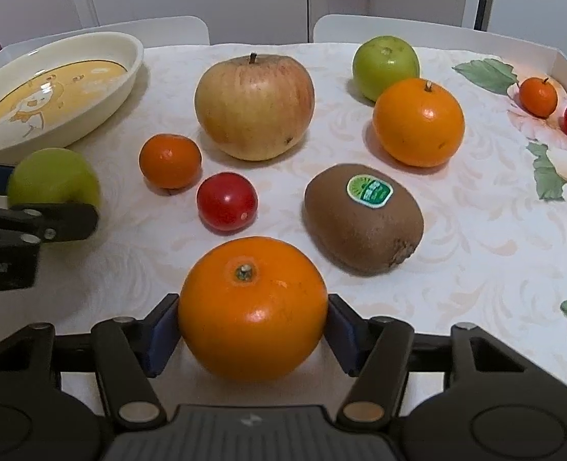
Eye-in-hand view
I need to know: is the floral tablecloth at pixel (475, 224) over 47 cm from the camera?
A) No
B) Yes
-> A) No
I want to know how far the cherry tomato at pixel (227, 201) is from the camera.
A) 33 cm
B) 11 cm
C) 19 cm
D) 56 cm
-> C) 19 cm
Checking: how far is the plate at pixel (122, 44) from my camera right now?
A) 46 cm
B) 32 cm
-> B) 32 cm
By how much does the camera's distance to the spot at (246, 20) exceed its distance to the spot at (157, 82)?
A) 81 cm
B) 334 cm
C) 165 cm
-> A) 81 cm
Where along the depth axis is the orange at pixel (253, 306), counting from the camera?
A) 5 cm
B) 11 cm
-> B) 11 cm
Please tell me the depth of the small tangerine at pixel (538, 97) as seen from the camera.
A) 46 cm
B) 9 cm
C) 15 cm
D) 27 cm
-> D) 27 cm
